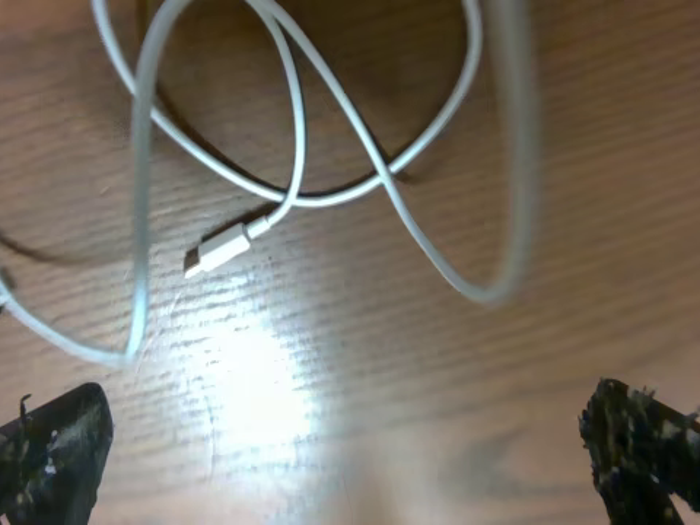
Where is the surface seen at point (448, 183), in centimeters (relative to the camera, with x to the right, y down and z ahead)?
(3.3, -2.7, 15.9)

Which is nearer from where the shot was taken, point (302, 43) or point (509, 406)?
point (302, 43)

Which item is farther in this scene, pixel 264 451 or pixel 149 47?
pixel 264 451

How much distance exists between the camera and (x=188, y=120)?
0.14 m

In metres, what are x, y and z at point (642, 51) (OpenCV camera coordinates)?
(0.094, -0.067, 0.152)

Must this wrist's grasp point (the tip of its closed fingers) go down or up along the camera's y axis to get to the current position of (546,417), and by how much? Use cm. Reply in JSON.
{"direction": "down", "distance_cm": 3.1}

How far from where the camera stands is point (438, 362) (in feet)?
0.60

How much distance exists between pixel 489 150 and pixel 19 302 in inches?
6.45

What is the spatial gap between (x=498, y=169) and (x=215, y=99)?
3.68 inches

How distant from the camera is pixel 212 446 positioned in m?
0.18

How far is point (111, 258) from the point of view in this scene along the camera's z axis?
0.502 ft

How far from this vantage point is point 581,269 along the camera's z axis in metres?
0.18

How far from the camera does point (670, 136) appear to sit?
6.41 inches

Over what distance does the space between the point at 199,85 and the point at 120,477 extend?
0.15m

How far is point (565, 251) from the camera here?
0.17 m

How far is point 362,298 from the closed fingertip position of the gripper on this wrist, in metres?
0.08

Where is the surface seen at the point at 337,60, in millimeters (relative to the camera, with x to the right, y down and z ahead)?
(-4, -60, 141)

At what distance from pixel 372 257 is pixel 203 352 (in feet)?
0.23

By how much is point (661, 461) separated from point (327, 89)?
0.12 metres

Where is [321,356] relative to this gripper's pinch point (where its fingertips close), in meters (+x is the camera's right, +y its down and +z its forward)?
(-0.008, 0.000, 0.081)

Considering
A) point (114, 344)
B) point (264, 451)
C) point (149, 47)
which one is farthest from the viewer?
point (264, 451)

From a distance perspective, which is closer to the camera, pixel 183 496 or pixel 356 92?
pixel 356 92

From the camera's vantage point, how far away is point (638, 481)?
8.2 centimetres

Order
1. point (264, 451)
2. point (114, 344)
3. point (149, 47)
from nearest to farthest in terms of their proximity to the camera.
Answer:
point (149, 47), point (114, 344), point (264, 451)

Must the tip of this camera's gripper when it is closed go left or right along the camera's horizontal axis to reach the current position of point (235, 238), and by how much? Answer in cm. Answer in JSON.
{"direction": "left", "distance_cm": 3.5}

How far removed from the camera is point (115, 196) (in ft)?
0.48
